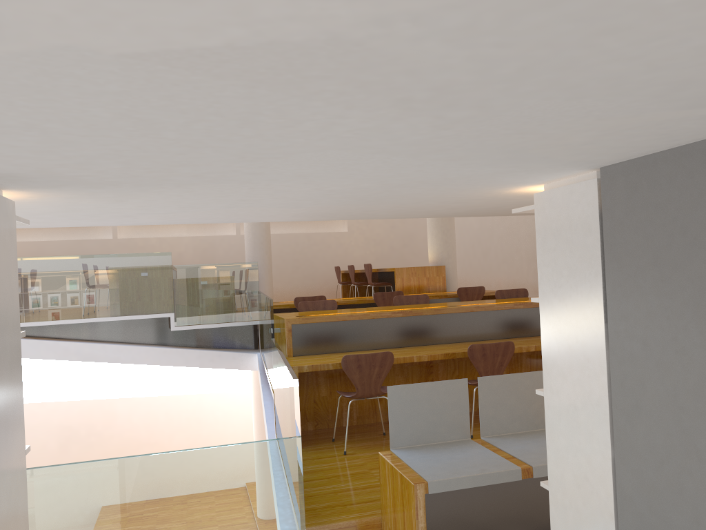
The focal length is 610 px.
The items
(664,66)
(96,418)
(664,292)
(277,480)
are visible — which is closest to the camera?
(664,66)

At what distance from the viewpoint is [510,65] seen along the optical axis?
832 mm

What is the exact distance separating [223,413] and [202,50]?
1141 centimetres

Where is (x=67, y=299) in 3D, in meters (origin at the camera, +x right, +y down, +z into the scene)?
(-3.40, 0.42, 7.30)

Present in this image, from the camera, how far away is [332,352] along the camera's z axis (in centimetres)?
510

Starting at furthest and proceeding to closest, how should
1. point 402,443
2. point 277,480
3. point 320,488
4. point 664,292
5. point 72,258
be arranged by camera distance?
point 72,258
point 320,488
point 402,443
point 277,480
point 664,292

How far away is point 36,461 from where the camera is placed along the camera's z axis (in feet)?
34.9

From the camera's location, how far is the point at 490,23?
68 cm

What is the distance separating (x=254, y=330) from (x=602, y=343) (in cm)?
681

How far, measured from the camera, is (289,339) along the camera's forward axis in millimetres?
4992

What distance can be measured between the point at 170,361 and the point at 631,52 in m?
7.49

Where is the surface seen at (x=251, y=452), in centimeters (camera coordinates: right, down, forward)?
(-48, 89, 290)

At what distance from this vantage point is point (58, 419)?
35.3 ft

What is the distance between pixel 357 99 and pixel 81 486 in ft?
8.06

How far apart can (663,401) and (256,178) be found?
1235 millimetres

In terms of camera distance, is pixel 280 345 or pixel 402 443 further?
pixel 280 345

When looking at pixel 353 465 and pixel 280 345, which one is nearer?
pixel 353 465

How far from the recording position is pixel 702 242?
1.45m

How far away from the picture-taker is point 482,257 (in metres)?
11.5

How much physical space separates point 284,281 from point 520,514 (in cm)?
885

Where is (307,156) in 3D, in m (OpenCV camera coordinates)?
(-0.11, -0.25, 1.41)

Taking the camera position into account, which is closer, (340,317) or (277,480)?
(277,480)

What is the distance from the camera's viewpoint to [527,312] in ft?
18.3
